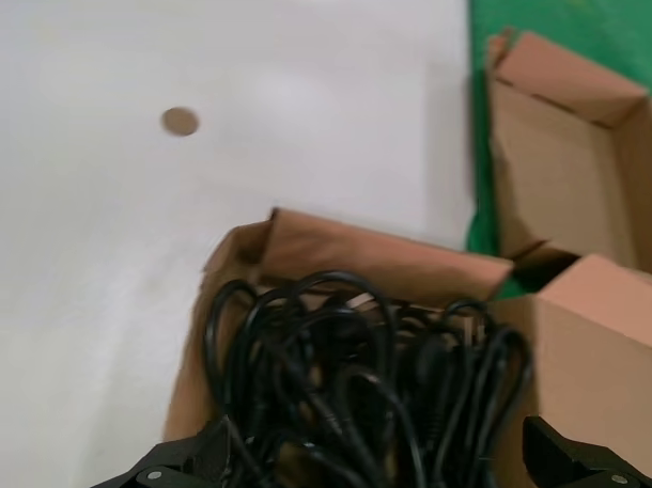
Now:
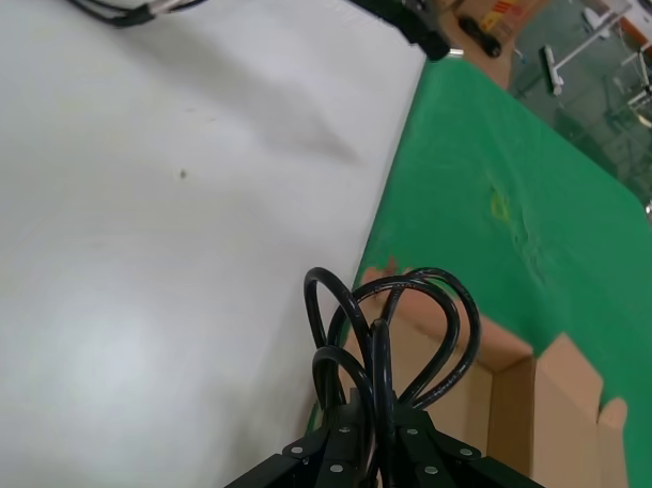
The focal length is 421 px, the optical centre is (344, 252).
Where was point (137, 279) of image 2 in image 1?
[306, 78]
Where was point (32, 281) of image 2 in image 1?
[233, 86]
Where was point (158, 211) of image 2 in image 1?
[299, 26]
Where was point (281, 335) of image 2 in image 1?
[430, 111]
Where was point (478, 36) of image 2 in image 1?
out of view
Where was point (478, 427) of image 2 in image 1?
[609, 171]
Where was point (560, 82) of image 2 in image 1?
out of view
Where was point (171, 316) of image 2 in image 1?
[343, 103]
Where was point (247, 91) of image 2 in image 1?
out of view
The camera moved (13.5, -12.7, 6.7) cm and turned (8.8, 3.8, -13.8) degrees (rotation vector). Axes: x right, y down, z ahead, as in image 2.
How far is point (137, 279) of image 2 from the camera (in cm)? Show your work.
Same point in image 1: (306, 78)
Lens distortion: small
With the camera's turn undone = (306, 78) rotated by (-8.8, -3.8, 13.8) degrees = (314, 142)
Parallax in x = 314 - 137 = 177 px
Pixels from centre = 314 - 344 = -30 px
Depth = (focal length · move right - pixels from centre · move ahead) / parallax = (421 · 13.5 - (-30) · 6.7) / 177 = (5683.5 - (-201)) / 177 = 5884.5 / 177 = 33.2 cm
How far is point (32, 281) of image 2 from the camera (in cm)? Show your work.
Same point in image 1: (233, 86)
Lens distortion: small
With the camera's turn undone = (233, 86) rotated by (-8.8, -3.8, 13.8) degrees = (243, 131)
Parallax in x = 243 - 32 = 211 px
Pixels from centre = 243 - 344 = -101 px
Depth = (focal length · move right - pixels from centre · move ahead) / parallax = (421 · 13.5 - (-101) · 6.7) / 211 = (5683.5 - (-676.7)) / 211 = 6360.2 / 211 = 30.1 cm
